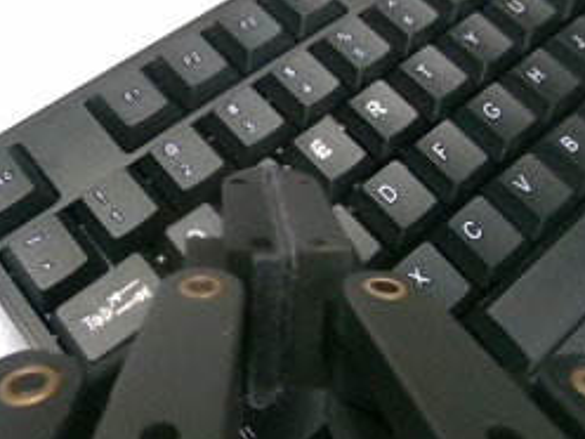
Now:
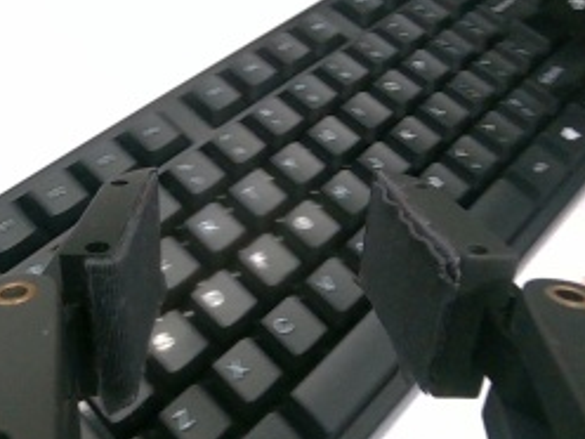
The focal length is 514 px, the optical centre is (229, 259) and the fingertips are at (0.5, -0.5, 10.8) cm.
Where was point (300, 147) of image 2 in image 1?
[481, 18]
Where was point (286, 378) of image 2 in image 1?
[475, 294]
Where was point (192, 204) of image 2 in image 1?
[355, 81]
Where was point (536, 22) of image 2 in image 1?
out of view
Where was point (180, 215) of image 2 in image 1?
[340, 94]
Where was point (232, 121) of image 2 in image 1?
out of view
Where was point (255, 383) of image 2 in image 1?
[441, 296]
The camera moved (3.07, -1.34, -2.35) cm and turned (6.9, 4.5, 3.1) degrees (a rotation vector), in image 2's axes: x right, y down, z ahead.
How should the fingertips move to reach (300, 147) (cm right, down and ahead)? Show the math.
Same point in image 1: (481, 18)
Lens distortion: small
Corrected for the turn = (481, 18) rotated by (-6.9, -4.5, -3.1) degrees = (412, 85)
Shift in x = 412 − 300 = 112 px
Pixels from centre = 412 − 229 = 183 px
Depth = (focal length × move right − pixels from centre × move ahead) ÷ shift = (514 × 3.07 − 183 × (-2.35)) ÷ 112 = (1577.98 − (-430.05)) ÷ 112 = 2008.03 ÷ 112 = 17.9 cm
Right of the camera = (x − centre x) × depth ÷ focal length = (300 − 229) × 17.9 ÷ 514 = 2.5 cm
Down from the camera = (y − centre y) × depth ÷ focal length = (147 − 259) × 17.9 ÷ 514 = -3.9 cm
From the fingertips = (right, down, depth) − fingertips = (2.5, -3.9, 17.9) − (0.5, -0.5, 10.8) = (2.0, -3.4, 7.1) cm
Is that point where the fingertips would close? no
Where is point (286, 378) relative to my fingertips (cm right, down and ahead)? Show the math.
Same point in image 1: (475, 294)
Lens distortion: small
Corrected for the turn = (475, 294) rotated by (-6.9, -4.5, -3.1) degrees = (433, 343)
Shift in x = 433 − 286 = 147 px
Pixels from centre = 433 − 229 = 204 px
Depth = (focal length × move right − pixels from centre × move ahead) ÷ shift = (514 × 3.07 − 204 × (-2.35)) ÷ 147 = (1577.98 − (-479.4)) ÷ 147 = 2057.38 ÷ 147 = 14.0 cm
Right of the camera = (x − centre x) × depth ÷ focal length = (286 − 229) × 14.0 ÷ 514 = 1.6 cm
Down from the camera = (y − centre y) × depth ÷ focal length = (378 − 259) × 14.0 ÷ 514 = 3.2 cm
From the fingertips = (right, down, depth) − fingertips = (1.6, 3.2, 14.0) − (0.5, -0.5, 10.8) = (1.1, 3.7, 3.2) cm
Is that point where the fingertips would close? no
